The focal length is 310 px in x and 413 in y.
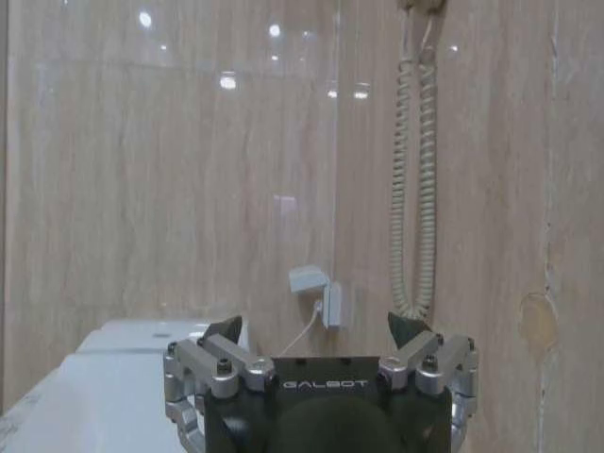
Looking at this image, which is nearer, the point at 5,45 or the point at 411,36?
the point at 411,36

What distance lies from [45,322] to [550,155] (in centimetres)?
119.6

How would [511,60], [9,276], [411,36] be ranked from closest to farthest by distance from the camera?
[511,60]
[411,36]
[9,276]

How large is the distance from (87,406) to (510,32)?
68.9cm

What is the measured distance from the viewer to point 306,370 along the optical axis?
12.6 cm

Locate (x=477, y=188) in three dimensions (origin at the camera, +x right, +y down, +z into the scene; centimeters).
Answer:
(15.4, -2.6, 26.8)

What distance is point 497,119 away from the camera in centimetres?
24.9

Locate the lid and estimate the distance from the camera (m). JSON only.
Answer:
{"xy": [114, 391], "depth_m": 0.535}

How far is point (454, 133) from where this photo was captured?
309mm

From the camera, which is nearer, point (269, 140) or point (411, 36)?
point (411, 36)

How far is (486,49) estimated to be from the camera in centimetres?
27.0

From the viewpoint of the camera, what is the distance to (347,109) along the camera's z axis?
845mm

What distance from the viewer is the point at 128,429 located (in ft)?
1.54

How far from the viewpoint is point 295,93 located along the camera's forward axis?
3.280 ft

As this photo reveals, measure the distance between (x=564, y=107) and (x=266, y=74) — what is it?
0.91 m

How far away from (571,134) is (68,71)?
1223 mm

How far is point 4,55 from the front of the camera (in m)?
0.91

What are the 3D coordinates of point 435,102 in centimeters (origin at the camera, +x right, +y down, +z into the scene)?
(15.1, -10.7, 34.7)
